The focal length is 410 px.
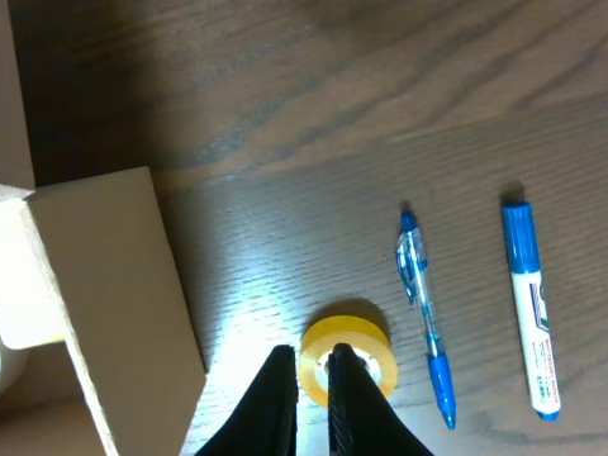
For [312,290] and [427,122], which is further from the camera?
[312,290]

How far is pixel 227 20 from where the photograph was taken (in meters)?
0.20

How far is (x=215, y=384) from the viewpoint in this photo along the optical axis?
256 millimetres

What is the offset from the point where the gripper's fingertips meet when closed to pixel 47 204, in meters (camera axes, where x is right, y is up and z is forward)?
(-0.083, 0.042, 0.037)

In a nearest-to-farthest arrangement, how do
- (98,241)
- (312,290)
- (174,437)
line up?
(98,241) → (174,437) → (312,290)

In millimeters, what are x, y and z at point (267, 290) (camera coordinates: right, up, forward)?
(-21, -36, 239)

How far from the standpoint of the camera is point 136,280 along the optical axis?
0.604 feet

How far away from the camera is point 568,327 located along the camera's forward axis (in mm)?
245

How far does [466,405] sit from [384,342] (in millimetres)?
80

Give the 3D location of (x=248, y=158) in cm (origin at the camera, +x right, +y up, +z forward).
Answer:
(-2.9, 3.7, 22.0)

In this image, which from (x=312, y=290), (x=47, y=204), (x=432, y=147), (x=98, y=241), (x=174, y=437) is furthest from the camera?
(x=312, y=290)

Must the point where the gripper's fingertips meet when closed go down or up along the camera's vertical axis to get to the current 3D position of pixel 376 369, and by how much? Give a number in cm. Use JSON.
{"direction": "down", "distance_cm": 4.6}

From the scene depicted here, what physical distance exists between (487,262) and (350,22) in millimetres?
151

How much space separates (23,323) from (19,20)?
0.505 ft

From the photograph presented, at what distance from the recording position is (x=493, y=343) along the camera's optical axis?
0.814 feet

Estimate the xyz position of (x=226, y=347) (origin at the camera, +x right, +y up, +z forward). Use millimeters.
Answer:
(-47, -72, 249)

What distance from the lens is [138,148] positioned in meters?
0.22

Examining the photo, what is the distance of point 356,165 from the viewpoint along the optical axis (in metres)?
0.22

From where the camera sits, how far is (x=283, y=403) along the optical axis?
0.221 feet

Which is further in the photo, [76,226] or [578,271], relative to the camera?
[578,271]

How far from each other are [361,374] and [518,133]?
189 millimetres

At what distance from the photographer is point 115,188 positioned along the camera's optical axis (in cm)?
17.9

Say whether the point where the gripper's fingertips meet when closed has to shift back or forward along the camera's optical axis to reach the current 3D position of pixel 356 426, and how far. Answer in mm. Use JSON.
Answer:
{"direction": "back", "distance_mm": 36}

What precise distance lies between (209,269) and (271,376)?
0.17 meters

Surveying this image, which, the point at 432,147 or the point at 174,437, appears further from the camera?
the point at 432,147

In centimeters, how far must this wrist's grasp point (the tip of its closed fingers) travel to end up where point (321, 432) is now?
19.7

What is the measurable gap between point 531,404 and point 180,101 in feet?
0.92
